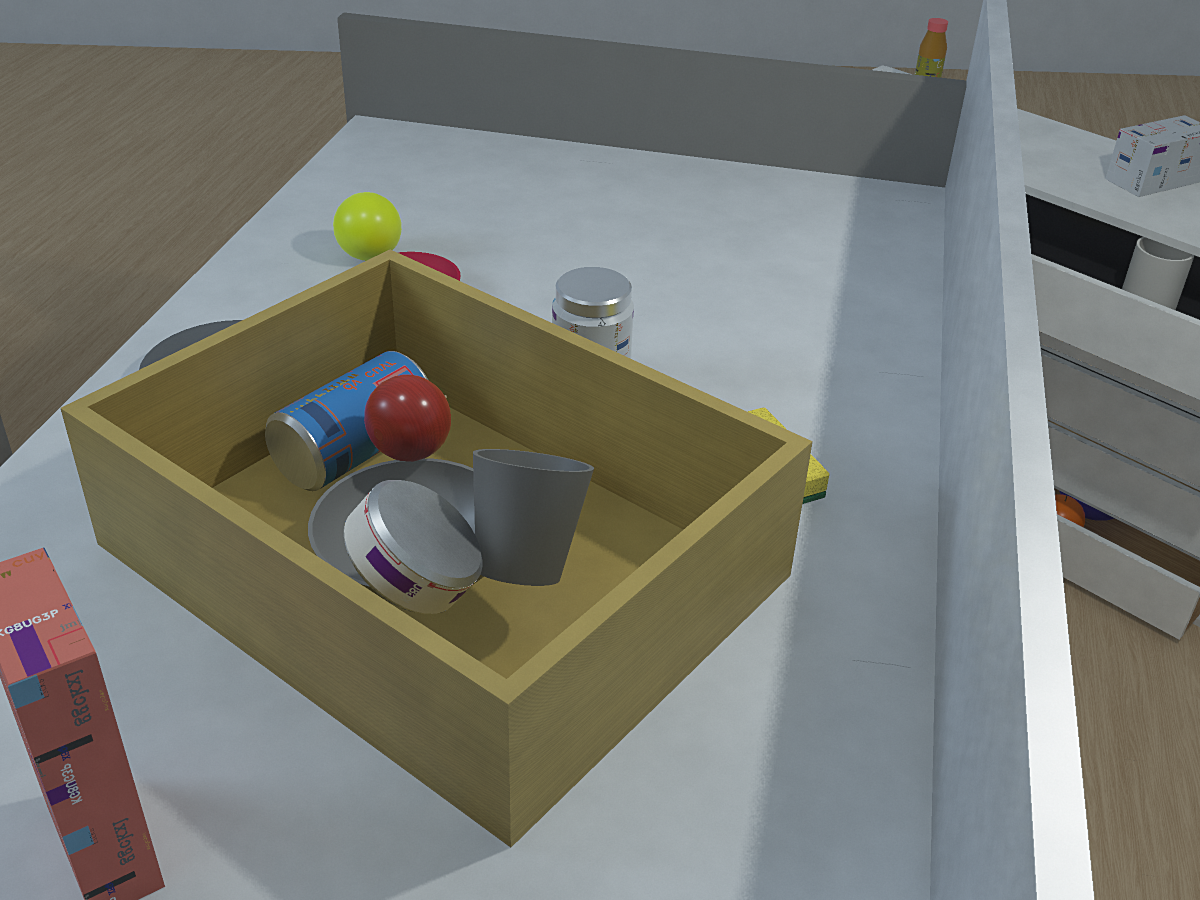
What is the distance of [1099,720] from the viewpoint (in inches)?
68.76

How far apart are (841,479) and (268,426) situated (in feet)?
1.458

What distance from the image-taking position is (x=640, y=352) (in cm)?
114.1

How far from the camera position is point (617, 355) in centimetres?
91.3

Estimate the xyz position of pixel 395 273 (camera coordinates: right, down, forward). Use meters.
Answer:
(-0.165, -0.143, 1.021)

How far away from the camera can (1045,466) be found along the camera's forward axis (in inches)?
25.91

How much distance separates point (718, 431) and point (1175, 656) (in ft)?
4.199

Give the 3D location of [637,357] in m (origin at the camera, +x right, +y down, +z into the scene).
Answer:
(0.034, -0.083, 1.134)

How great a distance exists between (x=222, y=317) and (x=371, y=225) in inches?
6.56

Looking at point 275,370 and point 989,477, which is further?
point 275,370

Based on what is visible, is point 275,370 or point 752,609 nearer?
point 752,609

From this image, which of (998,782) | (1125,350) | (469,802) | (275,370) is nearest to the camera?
(998,782)

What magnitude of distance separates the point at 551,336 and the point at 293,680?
1.016 feet

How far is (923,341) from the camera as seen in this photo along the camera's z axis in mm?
1171

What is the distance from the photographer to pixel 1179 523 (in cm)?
183.9

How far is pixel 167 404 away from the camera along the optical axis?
89.5cm

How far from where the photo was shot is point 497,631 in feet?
2.789
